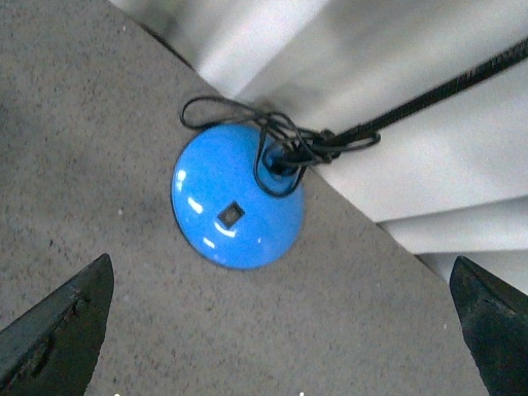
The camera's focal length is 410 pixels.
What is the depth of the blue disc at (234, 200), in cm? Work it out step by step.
Real span ≈ 13.3 cm
Opposite edges: (190, 142), (278, 258)
Span in the image = √((278 - 190)² + (258 - 142)²) = 146 px
Distance = focal length · real span / span in the image = 410 · 13.3 / 146 = 37.3 cm
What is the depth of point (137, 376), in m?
0.312
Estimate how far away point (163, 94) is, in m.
0.377
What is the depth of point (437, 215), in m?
0.412
